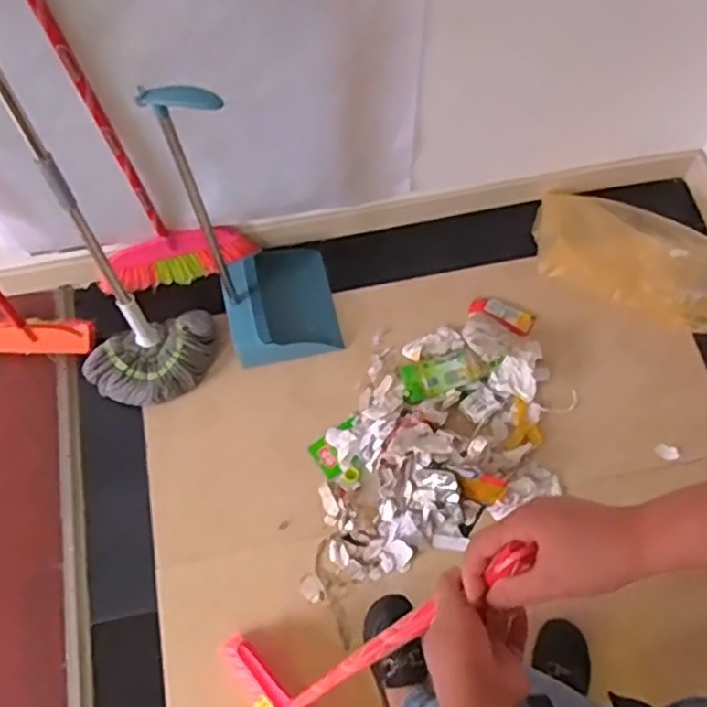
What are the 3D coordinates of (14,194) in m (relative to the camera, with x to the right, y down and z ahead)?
(-0.628, -0.294, 1.289)

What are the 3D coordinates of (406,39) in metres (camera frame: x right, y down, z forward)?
(0.094, -0.554, 1.231)

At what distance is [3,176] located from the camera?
4.086ft

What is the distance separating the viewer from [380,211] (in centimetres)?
159.1

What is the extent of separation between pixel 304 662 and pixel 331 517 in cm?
26.9

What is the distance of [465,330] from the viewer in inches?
58.41

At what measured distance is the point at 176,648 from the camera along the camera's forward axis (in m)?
1.278

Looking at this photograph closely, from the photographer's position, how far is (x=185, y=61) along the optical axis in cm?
116.3

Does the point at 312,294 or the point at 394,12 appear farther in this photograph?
the point at 312,294

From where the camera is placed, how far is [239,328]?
1.480 meters

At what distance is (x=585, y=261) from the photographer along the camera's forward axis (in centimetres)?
156.6

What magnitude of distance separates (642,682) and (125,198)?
1.272 meters

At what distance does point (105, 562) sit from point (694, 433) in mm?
1217

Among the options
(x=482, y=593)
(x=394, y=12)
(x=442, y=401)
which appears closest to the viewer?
(x=482, y=593)

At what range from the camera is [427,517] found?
1.351 metres

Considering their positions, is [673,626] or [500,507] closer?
[673,626]

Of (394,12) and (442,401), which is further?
(442,401)

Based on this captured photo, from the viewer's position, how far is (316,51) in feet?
3.971

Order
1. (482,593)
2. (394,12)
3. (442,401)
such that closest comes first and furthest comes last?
(482,593)
(394,12)
(442,401)

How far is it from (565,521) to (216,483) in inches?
40.36

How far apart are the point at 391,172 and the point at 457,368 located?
445 mm

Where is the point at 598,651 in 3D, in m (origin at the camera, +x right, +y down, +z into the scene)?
(0.433, 0.527, 1.229)

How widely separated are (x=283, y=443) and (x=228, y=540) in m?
0.222
